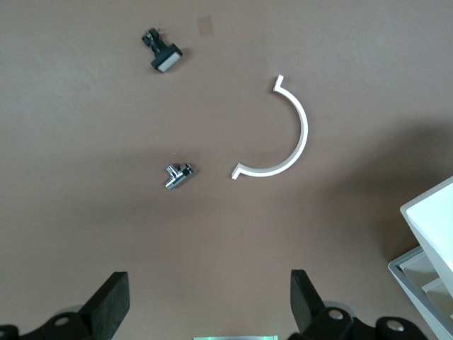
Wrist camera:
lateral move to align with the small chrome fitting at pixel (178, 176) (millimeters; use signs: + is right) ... -83
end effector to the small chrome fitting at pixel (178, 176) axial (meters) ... 0.340
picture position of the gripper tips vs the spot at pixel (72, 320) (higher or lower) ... higher
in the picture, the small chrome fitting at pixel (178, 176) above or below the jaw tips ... above
